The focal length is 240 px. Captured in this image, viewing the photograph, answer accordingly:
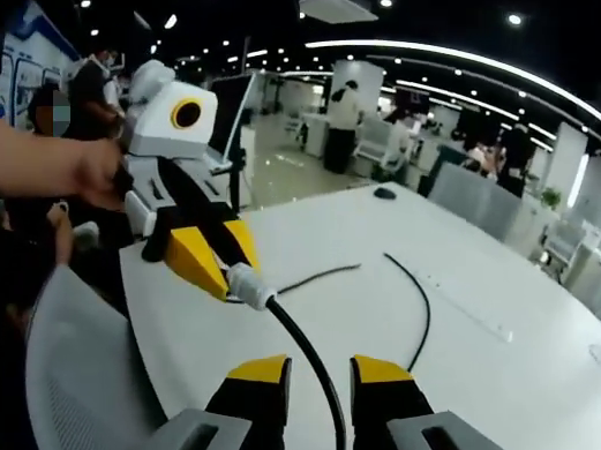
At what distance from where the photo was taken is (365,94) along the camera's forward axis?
16.829 ft

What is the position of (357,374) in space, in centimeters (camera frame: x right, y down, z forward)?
(2.1, 5.6, 7.8)

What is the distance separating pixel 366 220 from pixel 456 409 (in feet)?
1.956

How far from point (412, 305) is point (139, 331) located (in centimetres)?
52.2

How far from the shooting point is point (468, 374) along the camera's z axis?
11.75 inches

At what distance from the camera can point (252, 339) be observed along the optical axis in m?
0.347

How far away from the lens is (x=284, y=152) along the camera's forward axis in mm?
4359

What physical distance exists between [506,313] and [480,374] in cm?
25.3

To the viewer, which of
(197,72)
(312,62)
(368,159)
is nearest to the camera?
(368,159)

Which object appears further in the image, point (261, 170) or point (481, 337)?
point (261, 170)

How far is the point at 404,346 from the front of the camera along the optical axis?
35.9cm

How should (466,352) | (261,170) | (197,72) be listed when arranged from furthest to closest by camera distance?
(197,72)
(261,170)
(466,352)

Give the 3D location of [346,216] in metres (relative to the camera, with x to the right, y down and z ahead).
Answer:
(0.145, -0.028, 0.760)

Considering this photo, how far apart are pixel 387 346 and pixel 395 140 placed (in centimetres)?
274.0

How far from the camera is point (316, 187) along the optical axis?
3107 millimetres

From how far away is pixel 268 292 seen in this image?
5.39 inches

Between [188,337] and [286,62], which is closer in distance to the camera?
[188,337]

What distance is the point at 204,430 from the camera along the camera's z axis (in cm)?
4.6

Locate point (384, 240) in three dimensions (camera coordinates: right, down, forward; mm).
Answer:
(239, 43, 666)

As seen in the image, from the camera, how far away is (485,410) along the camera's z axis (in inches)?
8.94

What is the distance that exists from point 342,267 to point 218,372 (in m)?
0.347

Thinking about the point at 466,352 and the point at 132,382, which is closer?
the point at 132,382

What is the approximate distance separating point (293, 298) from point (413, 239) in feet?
1.487
